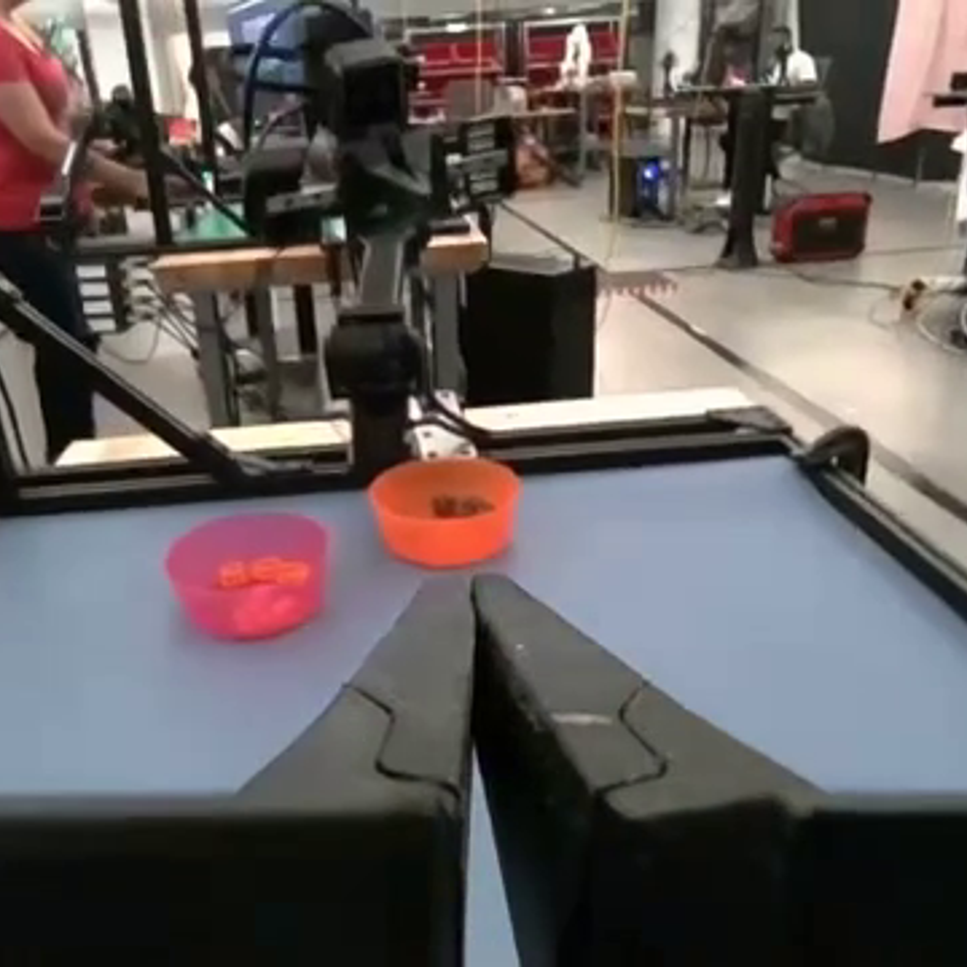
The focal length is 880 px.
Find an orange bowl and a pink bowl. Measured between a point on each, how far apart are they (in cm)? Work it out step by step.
Orange bowl: pixel (441, 498), depth ~ 72.6 cm
Pink bowl: pixel (243, 562), depth ~ 66.3 cm
Gap across the image ~ 16.3 cm
Depth gap = 72.6 - 66.3 = 6.3 cm
Total distance = sqrt(gap across the image**2 + depth gap**2) = sqrt(16.3**2 + 6.3**2) = 17.5 cm
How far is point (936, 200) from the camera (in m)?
5.457
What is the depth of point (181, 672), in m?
0.558
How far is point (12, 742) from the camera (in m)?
0.507
